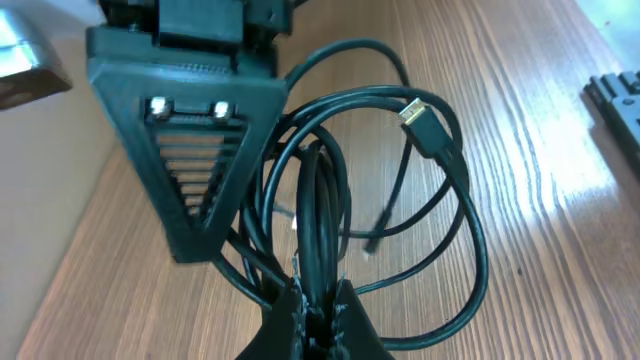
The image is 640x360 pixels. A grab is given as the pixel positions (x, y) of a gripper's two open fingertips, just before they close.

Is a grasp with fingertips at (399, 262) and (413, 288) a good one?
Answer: Yes

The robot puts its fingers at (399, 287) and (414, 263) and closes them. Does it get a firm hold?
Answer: No

